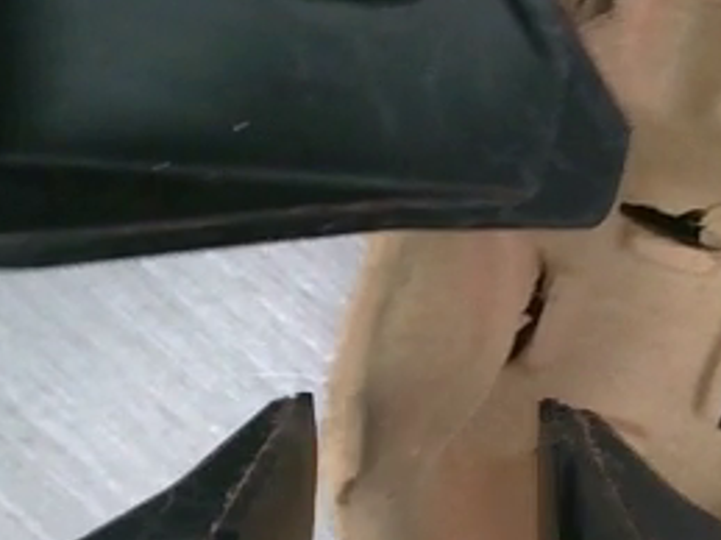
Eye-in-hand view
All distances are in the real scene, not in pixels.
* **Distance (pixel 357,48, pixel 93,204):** 2.8 centimetres
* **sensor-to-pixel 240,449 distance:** 12.4 centimetres
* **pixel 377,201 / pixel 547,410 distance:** 5.7 centimetres
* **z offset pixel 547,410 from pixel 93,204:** 5.9 centimetres
